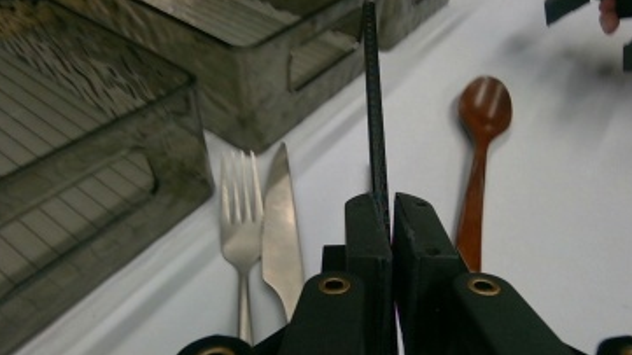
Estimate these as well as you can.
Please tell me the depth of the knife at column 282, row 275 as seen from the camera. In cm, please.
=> 19.6 centimeters
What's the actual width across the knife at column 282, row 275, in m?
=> 0.018 meters
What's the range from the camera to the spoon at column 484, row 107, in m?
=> 0.282 meters
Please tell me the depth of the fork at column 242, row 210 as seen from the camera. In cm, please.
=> 22.1 centimeters
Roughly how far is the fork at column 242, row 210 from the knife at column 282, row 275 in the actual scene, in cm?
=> 5.0 centimeters
